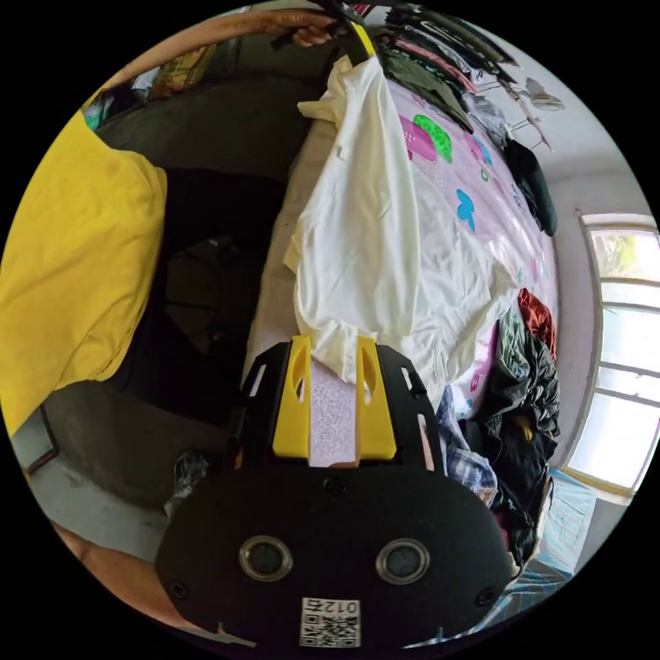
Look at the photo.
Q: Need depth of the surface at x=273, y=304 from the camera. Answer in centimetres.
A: Estimated at 19 cm.
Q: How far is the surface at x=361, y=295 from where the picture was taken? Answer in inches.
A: I'd say 8 in.
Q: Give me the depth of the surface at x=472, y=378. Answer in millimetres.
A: 334 mm or so.
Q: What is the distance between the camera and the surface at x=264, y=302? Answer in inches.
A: Depth: 7 in.
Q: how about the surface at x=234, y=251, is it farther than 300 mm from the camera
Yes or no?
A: yes
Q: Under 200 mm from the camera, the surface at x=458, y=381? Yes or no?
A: no
